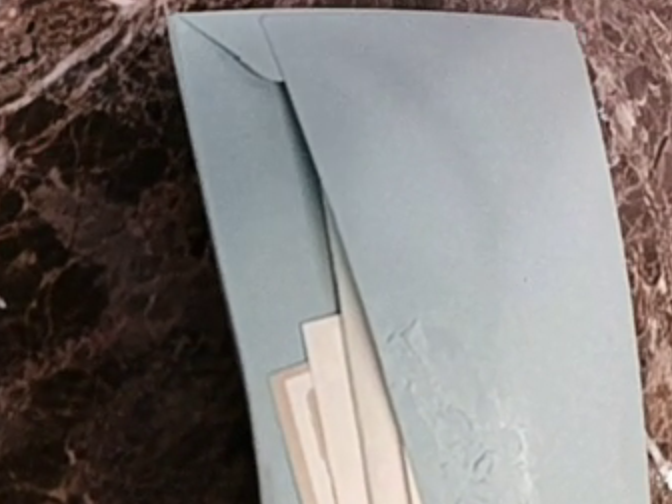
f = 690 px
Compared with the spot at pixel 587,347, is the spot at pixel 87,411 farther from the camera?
Nope

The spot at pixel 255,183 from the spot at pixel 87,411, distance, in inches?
Around 2 inches, point to point.

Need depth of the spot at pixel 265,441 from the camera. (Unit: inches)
Roughly 5 inches from the viewpoint.

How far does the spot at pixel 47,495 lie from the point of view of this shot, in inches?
The spot at pixel 47,495 sits about 4 inches away.

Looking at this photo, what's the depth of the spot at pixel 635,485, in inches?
The spot at pixel 635,485 sits about 7 inches away.

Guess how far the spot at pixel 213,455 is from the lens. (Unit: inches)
Estimated at 5 inches.

